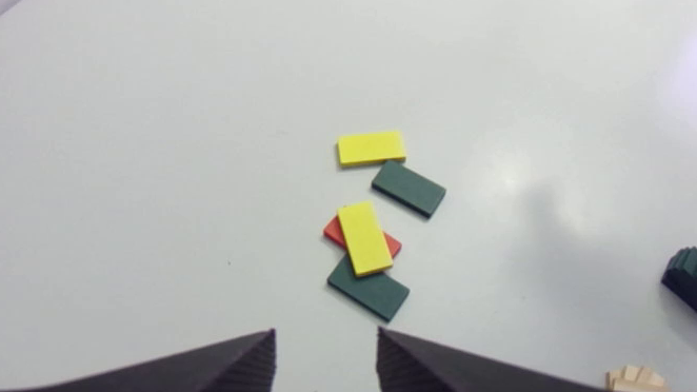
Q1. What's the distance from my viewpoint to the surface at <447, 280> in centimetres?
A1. Approximately 26.4 cm.

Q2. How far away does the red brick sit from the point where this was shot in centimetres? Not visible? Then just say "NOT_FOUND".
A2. The camera is 27.5 cm from the red brick.

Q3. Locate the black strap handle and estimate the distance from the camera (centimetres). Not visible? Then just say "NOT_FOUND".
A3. NOT_FOUND

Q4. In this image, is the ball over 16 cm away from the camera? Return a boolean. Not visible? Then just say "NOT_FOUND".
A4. NOT_FOUND

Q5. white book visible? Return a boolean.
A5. False

